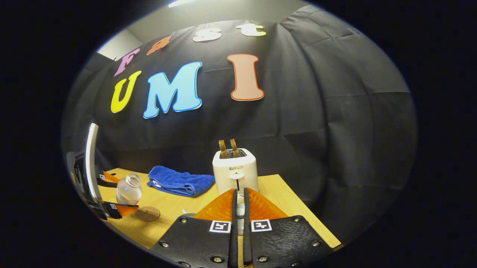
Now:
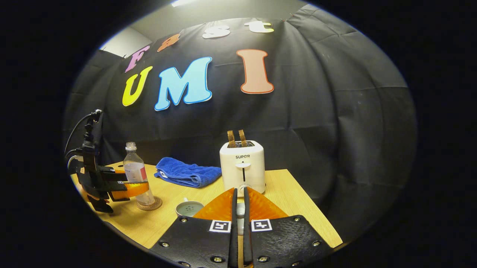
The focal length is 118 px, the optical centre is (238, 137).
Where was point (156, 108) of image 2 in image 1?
[145, 116]
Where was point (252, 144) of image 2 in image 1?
[244, 153]
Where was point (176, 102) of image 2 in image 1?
[165, 110]
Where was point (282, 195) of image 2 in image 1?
[275, 202]
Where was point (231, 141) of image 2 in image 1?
[223, 151]
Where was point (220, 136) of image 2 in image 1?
[211, 144]
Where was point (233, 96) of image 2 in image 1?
[223, 103]
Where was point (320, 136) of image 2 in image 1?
[310, 142]
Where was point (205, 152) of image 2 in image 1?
[196, 160]
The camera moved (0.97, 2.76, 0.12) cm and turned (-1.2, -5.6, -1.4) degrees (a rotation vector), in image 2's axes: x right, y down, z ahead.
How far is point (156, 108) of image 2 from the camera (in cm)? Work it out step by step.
In image 1: (145, 116)
Lens distortion: too large to triangulate
Depth by eye ≈ 52.8 cm
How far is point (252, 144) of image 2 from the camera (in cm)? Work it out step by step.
In image 1: (244, 153)
Lens distortion: small
Corrected for the turn = (244, 153) rotated by (1.2, 5.6, 1.4) degrees = (255, 151)
Disparity in y = 151 − 144 = 7 px, too small to triangulate
Depth by eye ≈ 38.7 cm
